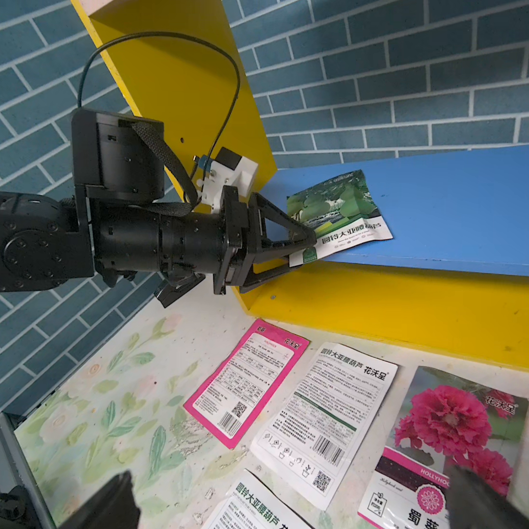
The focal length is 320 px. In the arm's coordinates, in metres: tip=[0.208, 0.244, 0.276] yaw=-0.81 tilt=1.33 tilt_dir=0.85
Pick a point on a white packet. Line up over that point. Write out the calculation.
White packet: pixel (327, 413)
Going straight down, the gripper lands: below the image
Gap right in the image ≈ -0.035 m
Gap up in the image ≈ 0.175 m
Image right, in the arm's axes = (cos(yaw), sin(yaw)) = (cos(-0.81), sin(-0.81)) = (0.689, -0.724)
Image up, in the arm's axes = (-sin(yaw), cos(yaw)) = (0.724, 0.689)
Move = gap right · image right + gap up · image up = -0.035 · (0.689, -0.724) + 0.175 · (0.724, 0.689) = (0.103, 0.146) m
Target = tip + move = (0.208, 0.244) + (0.103, 0.146) = (0.311, 0.390) m
Length of the move = √(0.103² + 0.146²) = 0.179 m
Lined up already (within 0.02 m)? 0.179 ≥ 0.02, so no
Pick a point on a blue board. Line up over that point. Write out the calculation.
Blue board: pixel (517, 208)
Going straight down, the gripper lands: below the image
Gap right in the image ≈ 0.202 m
Gap up in the image ≈ 0.261 m
Image right, in the arm's axes = (cos(yaw), sin(yaw)) = (cos(-0.81), sin(-0.81)) = (0.689, -0.724)
Image up, in the arm's axes = (-sin(yaw), cos(yaw)) = (0.724, 0.689)
Move = gap right · image right + gap up · image up = 0.202 · (0.689, -0.724) + 0.261 · (0.724, 0.689) = (0.328, 0.034) m
Target = tip + move = (0.208, 0.244) + (0.328, 0.034) = (0.536, 0.278) m
Length of the move = √(0.328² + 0.034²) = 0.330 m
Lined up already (within 0.02 m)? 0.330 ≥ 0.02, so no
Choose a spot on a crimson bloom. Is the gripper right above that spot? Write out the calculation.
Crimson bloom: pixel (452, 428)
Going straight down, the gripper lands: below the image
Gap right in the image ≈ 0.096 m
Gap up in the image ≈ 0.137 m
Image right, in the arm's axes = (cos(yaw), sin(yaw)) = (cos(-0.81), sin(-0.81)) = (0.689, -0.724)
Image up, in the arm's axes = (-sin(yaw), cos(yaw)) = (0.724, 0.689)
Move = gap right · image right + gap up · image up = 0.096 · (0.689, -0.724) + 0.137 · (0.724, 0.689) = (0.165, 0.025) m
Target = tip + move = (0.208, 0.244) + (0.165, 0.025) = (0.373, 0.269) m
Length of the move = √(0.165² + 0.025²) = 0.167 m
Lined up (within 0.02 m)? 0.167 ≥ 0.02, so no
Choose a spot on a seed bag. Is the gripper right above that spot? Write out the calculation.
Seed bag: pixel (337, 208)
Going straight down, the gripper lands: below the image
Gap right in the image ≈ 0.032 m
Gap up in the image ≈ 0.354 m
Image right, in the arm's axes = (cos(yaw), sin(yaw)) = (cos(-0.81), sin(-0.81)) = (0.689, -0.724)
Image up, in the arm's axes = (-sin(yaw), cos(yaw)) = (0.724, 0.689)
Move = gap right · image right + gap up · image up = 0.032 · (0.689, -0.724) + 0.354 · (0.724, 0.689) = (0.278, 0.221) m
Target = tip + move = (0.208, 0.244) + (0.278, 0.221) = (0.486, 0.465) m
Length of the move = √(0.278² + 0.221²) = 0.355 m
Lined up (within 0.02 m)? 0.355 ≥ 0.02, so no
